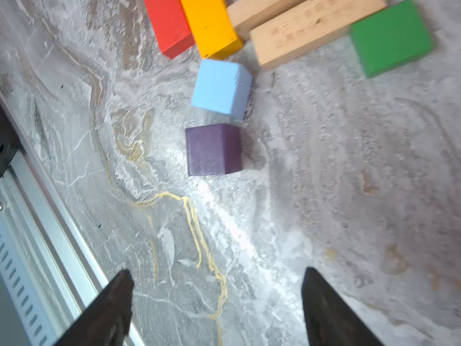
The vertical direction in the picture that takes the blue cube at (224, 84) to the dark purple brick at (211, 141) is down.
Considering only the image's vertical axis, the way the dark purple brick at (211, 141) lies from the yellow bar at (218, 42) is down.
